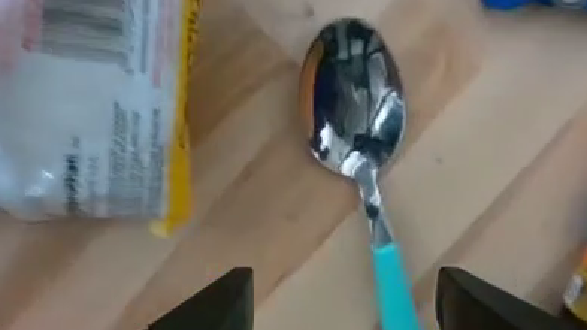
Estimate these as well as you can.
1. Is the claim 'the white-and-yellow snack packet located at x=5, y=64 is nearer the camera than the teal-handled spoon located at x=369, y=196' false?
no
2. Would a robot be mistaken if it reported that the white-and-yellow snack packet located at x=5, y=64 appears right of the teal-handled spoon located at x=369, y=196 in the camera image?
yes
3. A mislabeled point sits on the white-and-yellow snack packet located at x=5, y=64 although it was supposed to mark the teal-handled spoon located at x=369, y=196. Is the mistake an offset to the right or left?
left
